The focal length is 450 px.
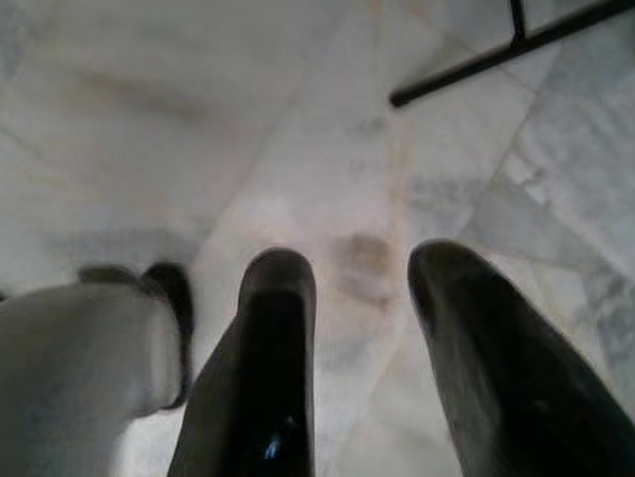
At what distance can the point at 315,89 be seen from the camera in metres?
0.642

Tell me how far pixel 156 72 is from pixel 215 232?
23.4 centimetres

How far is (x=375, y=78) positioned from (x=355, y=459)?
0.561 meters

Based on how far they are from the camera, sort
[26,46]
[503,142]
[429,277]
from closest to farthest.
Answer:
[429,277], [26,46], [503,142]

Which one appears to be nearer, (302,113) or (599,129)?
(302,113)

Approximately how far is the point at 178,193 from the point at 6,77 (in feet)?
0.888

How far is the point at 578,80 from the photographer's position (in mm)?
720

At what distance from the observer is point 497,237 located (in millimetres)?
699

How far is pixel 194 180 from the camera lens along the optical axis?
0.627m

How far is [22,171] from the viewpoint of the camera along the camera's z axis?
601 mm

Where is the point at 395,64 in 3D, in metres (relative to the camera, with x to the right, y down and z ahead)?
(0.113, -0.252, 0.653)

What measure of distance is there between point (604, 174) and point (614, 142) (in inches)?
2.18

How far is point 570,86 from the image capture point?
71.8cm

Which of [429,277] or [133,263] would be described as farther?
[133,263]

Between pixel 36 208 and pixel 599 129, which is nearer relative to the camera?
pixel 36 208

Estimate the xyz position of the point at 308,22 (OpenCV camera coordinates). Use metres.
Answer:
(-0.013, -0.304, 0.636)

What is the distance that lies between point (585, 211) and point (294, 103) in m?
0.493

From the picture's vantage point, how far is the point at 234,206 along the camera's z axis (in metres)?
0.635

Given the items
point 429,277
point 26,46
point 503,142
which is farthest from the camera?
point 503,142

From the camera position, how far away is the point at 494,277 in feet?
0.261

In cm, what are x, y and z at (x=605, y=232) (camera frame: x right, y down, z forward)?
(46.5, -0.9, 73.2)

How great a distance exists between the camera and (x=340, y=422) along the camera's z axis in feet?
2.188

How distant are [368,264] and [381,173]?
13.4 centimetres
